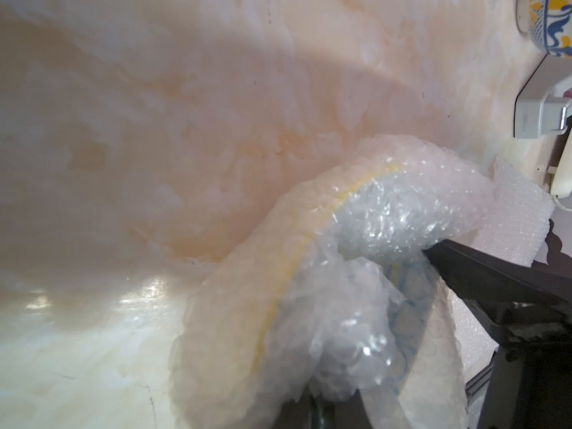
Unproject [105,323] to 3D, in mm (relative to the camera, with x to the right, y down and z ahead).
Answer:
(-66, 37, 105)

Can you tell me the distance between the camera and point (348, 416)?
0.060m

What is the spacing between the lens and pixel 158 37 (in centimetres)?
8.8

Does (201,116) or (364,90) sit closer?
(201,116)

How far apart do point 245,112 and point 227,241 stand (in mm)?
53

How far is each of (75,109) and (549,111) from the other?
1.244 ft

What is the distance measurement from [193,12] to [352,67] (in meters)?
0.077

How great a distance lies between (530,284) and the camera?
10.6 centimetres

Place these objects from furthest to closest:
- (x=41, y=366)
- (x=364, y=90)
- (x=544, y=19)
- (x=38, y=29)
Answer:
(x=544, y=19)
(x=364, y=90)
(x=41, y=366)
(x=38, y=29)

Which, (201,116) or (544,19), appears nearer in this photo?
(201,116)

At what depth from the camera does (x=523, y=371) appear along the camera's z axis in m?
0.122

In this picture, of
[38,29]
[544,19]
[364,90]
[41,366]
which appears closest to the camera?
[38,29]

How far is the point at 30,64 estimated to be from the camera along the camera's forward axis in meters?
0.077

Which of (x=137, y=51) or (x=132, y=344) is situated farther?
(x=132, y=344)

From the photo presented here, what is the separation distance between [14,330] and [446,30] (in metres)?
0.255

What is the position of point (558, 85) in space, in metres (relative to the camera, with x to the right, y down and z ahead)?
(0.288, -0.127, 0.237)

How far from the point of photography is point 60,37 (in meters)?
0.078

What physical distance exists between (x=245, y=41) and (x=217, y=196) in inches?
2.28

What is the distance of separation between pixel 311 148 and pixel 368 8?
0.073 m

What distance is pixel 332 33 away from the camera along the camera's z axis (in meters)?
0.119

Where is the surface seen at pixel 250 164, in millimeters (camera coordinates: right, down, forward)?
(-15, -21, 116)

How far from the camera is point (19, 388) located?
0.097 meters

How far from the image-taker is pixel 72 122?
8.4 cm
